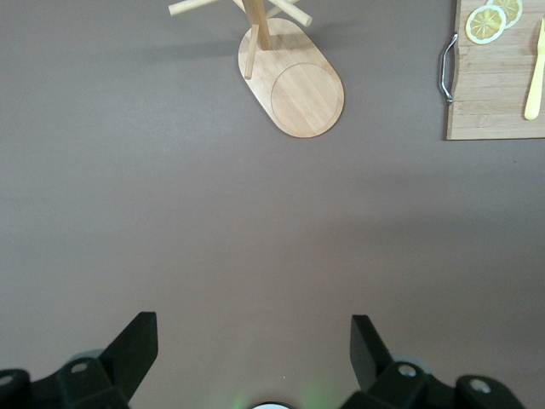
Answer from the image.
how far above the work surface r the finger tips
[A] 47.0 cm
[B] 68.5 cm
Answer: [A]
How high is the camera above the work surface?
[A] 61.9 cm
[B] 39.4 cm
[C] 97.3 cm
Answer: [A]
